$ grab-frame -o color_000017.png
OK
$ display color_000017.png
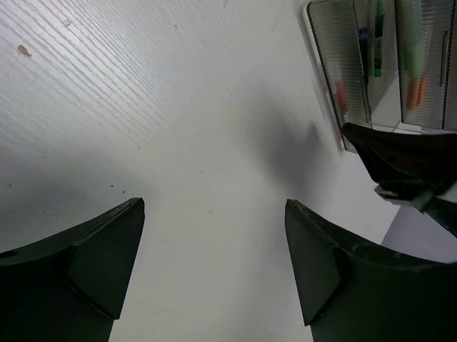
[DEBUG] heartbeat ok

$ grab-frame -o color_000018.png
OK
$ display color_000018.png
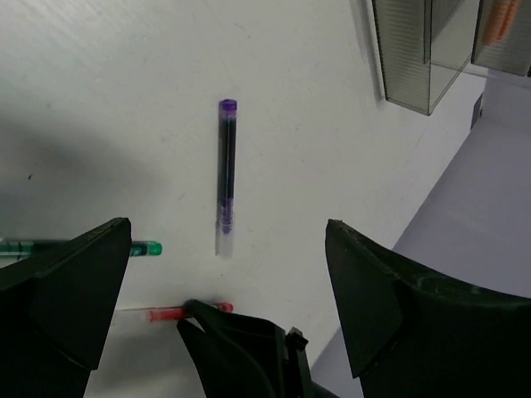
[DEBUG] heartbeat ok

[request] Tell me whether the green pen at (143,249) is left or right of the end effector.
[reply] Horizontally, the green pen at (143,249) is offset from the gripper to the left.
